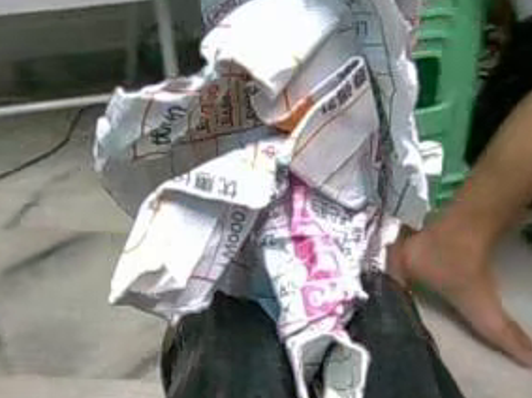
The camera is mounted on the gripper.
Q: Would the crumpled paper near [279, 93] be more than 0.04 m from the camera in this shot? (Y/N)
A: Y
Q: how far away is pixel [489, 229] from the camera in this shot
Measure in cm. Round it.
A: 104 cm
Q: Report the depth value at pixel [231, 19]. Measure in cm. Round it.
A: 9 cm
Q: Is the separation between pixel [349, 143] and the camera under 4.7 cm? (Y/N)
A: N
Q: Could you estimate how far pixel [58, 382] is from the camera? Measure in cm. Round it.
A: 97 cm
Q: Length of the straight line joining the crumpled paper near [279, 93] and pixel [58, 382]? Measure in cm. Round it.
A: 96 cm
